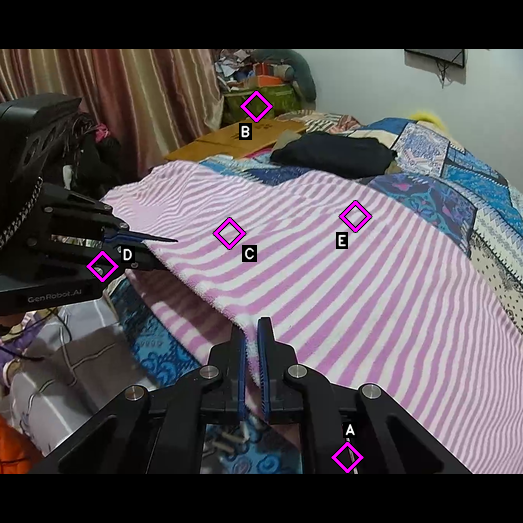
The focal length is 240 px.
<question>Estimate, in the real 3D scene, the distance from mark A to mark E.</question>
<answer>23.7 centimetres</answer>
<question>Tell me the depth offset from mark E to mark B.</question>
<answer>123.2 centimetres</answer>
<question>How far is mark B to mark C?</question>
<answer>166.2 centimetres</answer>
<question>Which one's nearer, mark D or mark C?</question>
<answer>mark D</answer>
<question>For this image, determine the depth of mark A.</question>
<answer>4.2 centimetres</answer>
